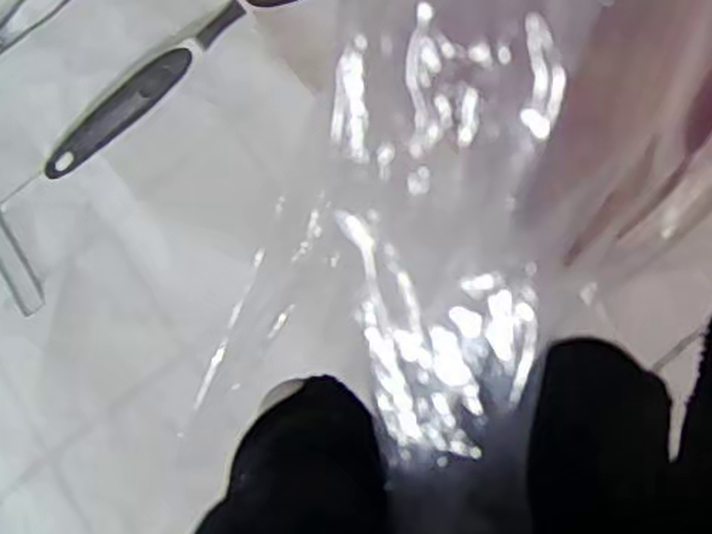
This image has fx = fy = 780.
Depth to the spot at (51, 225), please. Tell me briefly. -> Estimated at 65.2 centimeters.
What's the distance to the spot at (242, 341) from the camera position? Tell me briefly. -> 57.1 centimeters from the camera.
Distance of the spot at (181, 93) from the lens? Answer in a sentence. -> The camera is 63.6 centimeters from the spot at (181, 93).
Tell me the distance from the viewpoint to the spot at (168, 7). Tell me briefly. -> Roughly 65.9 centimeters.
From where this photo was taken, how far away is the spot at (267, 267)? Answer in a sentence. -> The camera is 57.7 centimeters from the spot at (267, 267).
Measure the spot at (51, 225) to the spot at (267, 267), straight line. Tell me briefly. -> Close to 17.8 centimeters.
